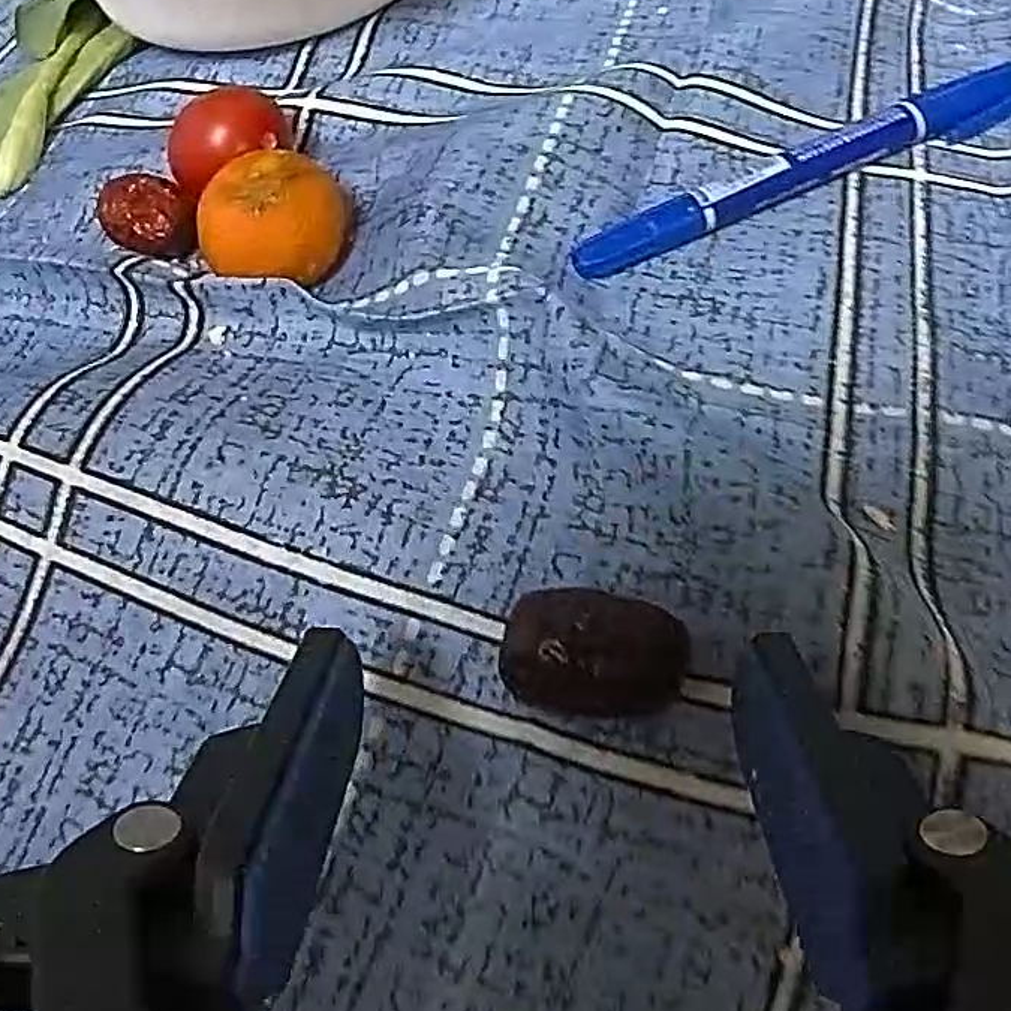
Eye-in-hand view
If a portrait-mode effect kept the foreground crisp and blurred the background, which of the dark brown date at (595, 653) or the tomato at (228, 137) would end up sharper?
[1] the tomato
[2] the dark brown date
2

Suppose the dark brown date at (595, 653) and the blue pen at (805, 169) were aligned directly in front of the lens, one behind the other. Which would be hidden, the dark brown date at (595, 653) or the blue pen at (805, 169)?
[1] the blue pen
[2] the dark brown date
1

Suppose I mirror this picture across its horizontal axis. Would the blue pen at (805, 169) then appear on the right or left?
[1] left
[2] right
2

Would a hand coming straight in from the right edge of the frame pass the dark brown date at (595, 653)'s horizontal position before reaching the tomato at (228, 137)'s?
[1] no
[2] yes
2

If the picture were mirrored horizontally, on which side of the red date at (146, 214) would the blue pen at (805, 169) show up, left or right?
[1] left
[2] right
1

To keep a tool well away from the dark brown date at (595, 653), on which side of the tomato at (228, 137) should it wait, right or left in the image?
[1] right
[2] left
2

